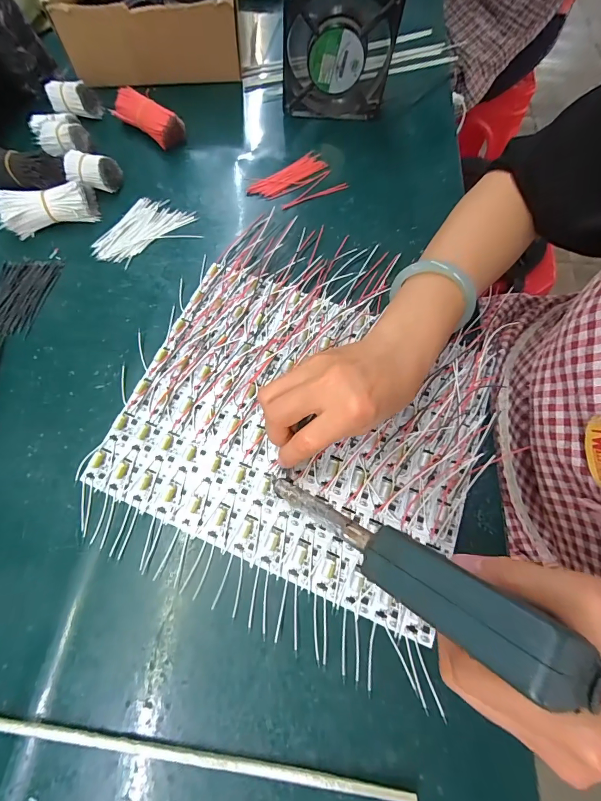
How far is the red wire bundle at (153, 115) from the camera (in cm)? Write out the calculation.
Edge pixels: (116, 95), (184, 142)
Actual size ≈ 9.9 cm
Apparent size = √((184 − 116)² + (142 − 95)²) = 83 px
Focal length ≈ 360 px
Distance from the camera = focal length × actual size ÷ apparent size = 360 × 9.9 ÷ 83 = 42.9 cm
